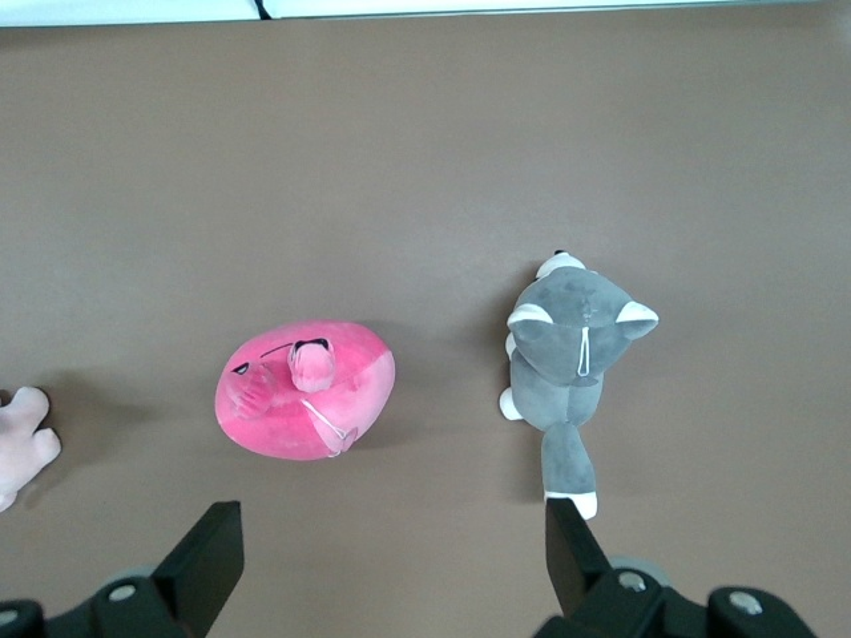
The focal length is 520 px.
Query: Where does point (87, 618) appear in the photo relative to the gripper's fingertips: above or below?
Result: below
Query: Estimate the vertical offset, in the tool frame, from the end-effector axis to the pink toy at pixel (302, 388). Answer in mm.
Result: down: 32 millimetres
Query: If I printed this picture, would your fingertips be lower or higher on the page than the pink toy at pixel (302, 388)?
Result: lower
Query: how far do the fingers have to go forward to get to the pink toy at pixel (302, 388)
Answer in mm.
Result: 285 millimetres
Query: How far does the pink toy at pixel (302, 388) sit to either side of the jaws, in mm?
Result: left: 97 millimetres
